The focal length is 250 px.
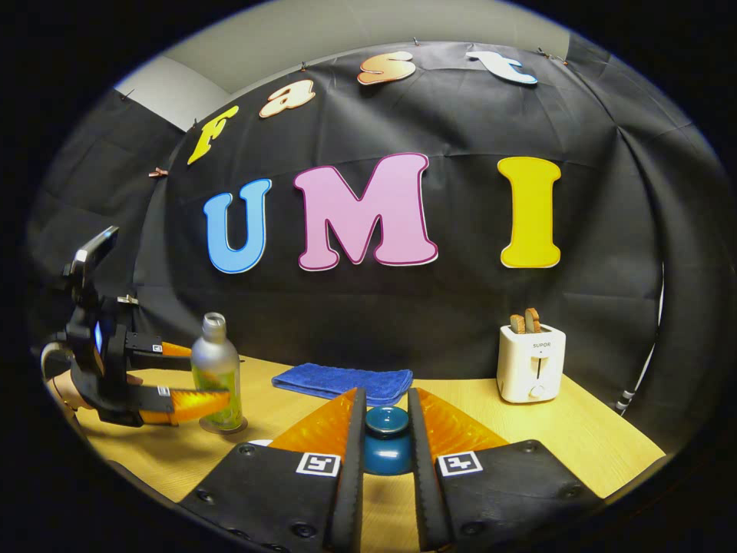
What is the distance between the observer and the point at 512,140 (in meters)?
0.455

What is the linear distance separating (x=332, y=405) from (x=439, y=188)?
1.846 feet

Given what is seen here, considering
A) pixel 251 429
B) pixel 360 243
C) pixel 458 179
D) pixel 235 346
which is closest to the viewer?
pixel 251 429

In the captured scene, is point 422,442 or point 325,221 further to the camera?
point 325,221

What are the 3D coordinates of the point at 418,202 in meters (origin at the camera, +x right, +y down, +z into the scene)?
(0.116, -0.202, 0.557)

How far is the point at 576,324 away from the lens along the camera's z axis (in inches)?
16.75

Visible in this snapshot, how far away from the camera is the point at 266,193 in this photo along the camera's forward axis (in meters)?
0.717

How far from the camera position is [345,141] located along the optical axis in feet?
2.065

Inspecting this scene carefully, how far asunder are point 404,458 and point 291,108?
1.102 m

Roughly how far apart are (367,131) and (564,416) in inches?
35.63

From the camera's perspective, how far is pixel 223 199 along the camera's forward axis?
31.00 inches

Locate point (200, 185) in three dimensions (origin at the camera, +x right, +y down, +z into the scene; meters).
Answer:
(-0.778, -0.475, 0.859)

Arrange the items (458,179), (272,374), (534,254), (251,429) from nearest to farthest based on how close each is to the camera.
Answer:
(251,429)
(534,254)
(458,179)
(272,374)

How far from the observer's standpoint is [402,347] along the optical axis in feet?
2.031

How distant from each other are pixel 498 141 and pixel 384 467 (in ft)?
2.304

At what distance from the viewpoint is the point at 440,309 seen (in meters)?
0.573

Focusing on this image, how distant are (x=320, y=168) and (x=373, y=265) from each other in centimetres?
36.4

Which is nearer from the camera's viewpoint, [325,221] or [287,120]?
[325,221]

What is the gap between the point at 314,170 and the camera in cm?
65.6

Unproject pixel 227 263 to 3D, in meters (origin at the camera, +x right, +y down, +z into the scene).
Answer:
(-0.508, -0.058, 0.780)

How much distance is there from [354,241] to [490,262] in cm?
33.8

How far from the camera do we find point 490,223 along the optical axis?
0.502m
